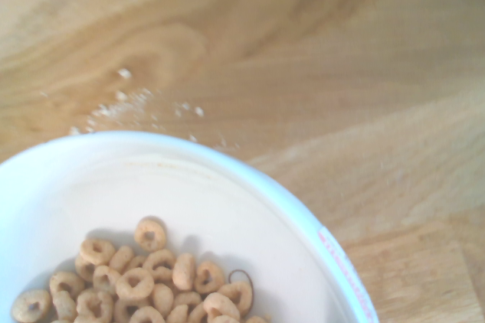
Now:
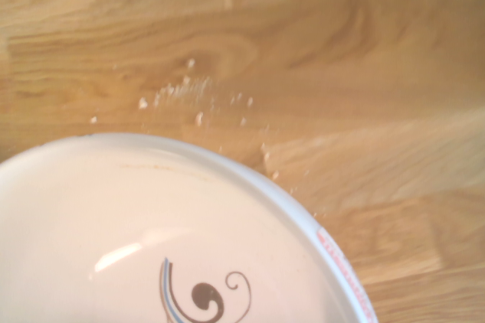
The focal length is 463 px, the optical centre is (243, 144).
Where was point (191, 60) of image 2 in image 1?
[123, 70]
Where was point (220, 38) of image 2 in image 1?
[157, 36]
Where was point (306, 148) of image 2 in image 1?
[276, 164]
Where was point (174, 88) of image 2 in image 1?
[107, 109]
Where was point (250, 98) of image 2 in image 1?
[198, 108]
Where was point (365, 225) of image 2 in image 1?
[365, 264]
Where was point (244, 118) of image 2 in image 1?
[192, 136]
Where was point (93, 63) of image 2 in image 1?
[22, 94]
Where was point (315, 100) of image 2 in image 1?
[283, 97]
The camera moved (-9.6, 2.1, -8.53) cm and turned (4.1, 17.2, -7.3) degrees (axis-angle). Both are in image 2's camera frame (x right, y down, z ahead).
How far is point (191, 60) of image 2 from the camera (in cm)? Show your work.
In image 1: (123, 70)
Lens distortion: small
Corrected for the turn = (123, 70) rotated by (-4.1, -17.2, 7.3) degrees = (-30, 70)
Disparity in x = -30 − 191 = -221 px
Pixels from centre = -30 − 243 = -273 px
Depth = (focal length × move right − pixels from centre × move ahead) / disparity = (463 × (-9.6) − (-273) × (-8.53)) / (-221) = (-4444.8 − 2328.69) / (-221) = -6773.49 / (-221) = 30.6 cm
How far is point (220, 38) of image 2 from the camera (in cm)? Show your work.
In image 1: (157, 36)
Lens distortion: small
Corrected for the turn = (157, 36) rotated by (-4.1, -17.2, 7.3) degrees = (17, 41)
Disparity in x = 17 − 220 = -203 px
Pixels from centre = 17 − 243 = -226 px
Depth = (focal length × move right − pixels from centre × move ahead) / disparity = (463 × (-9.6) − (-226) × (-8.53)) / (-203) = (-4444.8 − 1927.78) / (-203) = -6372.58 / (-203) = 31.4 cm
